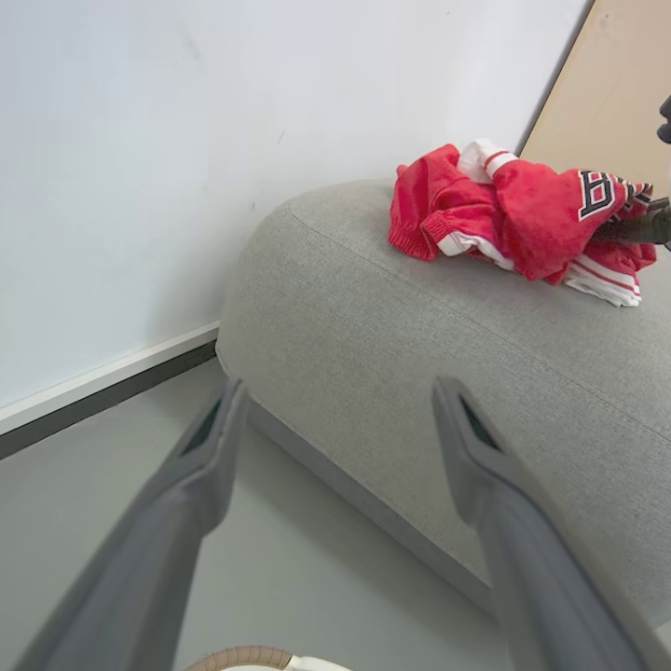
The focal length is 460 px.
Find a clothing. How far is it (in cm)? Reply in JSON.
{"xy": [513, 213], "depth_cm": 38.0}
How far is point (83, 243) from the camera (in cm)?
45.7
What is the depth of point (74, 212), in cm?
43.1
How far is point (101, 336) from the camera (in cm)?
54.4
